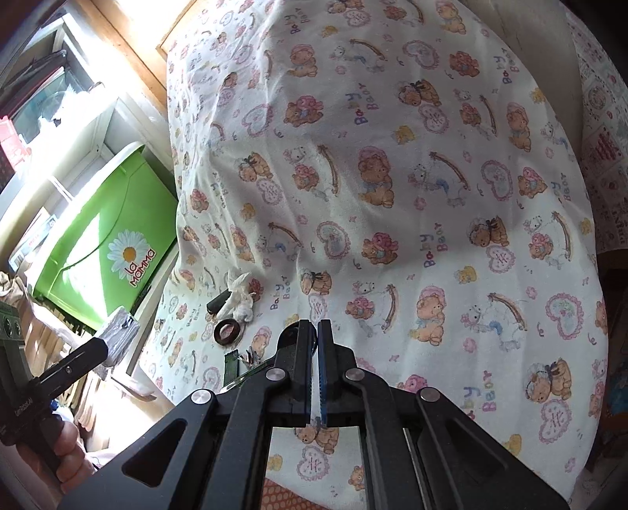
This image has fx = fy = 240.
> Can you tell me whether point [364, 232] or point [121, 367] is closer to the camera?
point [364, 232]
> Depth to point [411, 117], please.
15.6 cm
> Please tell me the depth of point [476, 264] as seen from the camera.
16.0 cm
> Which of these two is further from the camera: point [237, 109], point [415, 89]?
point [237, 109]
